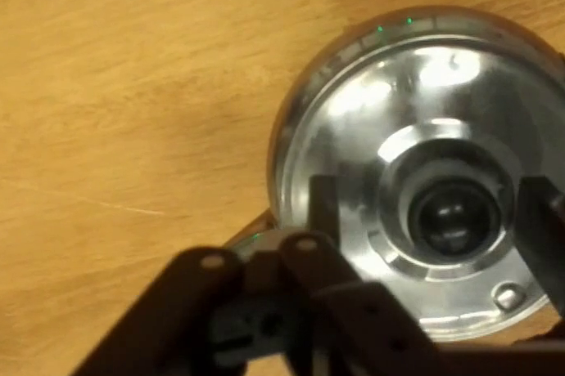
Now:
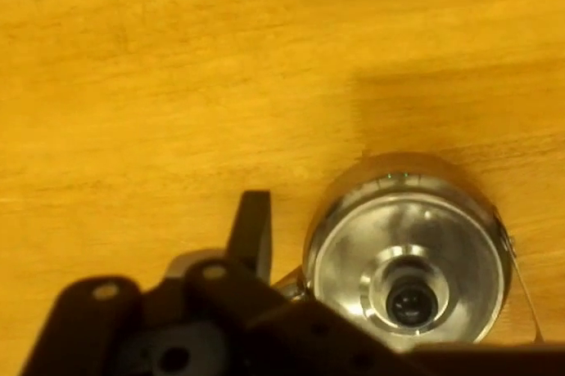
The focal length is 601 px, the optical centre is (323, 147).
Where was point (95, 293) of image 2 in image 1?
on the gripper
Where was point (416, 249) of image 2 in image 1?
[446, 127]
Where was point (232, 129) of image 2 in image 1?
[149, 25]
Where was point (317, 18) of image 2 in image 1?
out of view
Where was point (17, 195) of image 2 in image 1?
out of view
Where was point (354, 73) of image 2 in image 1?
out of view
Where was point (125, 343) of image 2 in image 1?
on the gripper
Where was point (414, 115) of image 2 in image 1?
out of view
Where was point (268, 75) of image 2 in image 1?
out of view
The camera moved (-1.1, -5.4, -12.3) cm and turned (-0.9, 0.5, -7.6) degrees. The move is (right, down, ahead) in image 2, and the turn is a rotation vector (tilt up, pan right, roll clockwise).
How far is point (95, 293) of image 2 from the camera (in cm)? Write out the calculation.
In image 1: it moves with the camera, so can't triangulate
Depth ≈ 10.5 cm
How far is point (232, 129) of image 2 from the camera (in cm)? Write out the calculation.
In image 1: (149, 25)
Lens distortion: small
Without the rotation = (149, 25) rotated by (0.9, -0.5, 7.6) degrees = (161, -8)
Disparity in y = -8 - 129 = -137 px
Pixels from centre = -8 - 147 = -155 px
Depth = (focal length · move down - pixels from centre · move ahead) / disparity = (601 · (-5.4) - (-155) · (-12.3)) / (-137) = (-3245.4 - 1906.5) / (-137) = -5151.9 / (-137) = 37.6 cm
